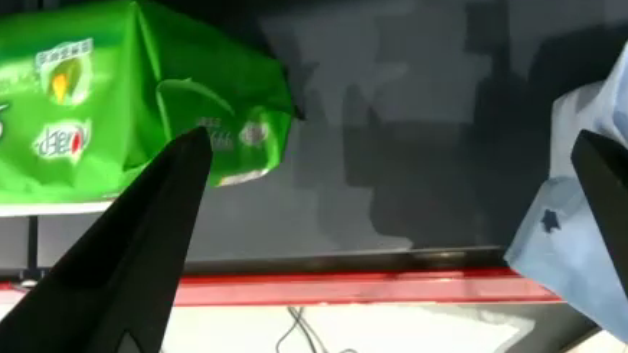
the green pack located at (72, 100) distance from viewpoint (cm): 16.7
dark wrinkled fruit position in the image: no dark wrinkled fruit in this image
dark deck position in the image: (432, 114)
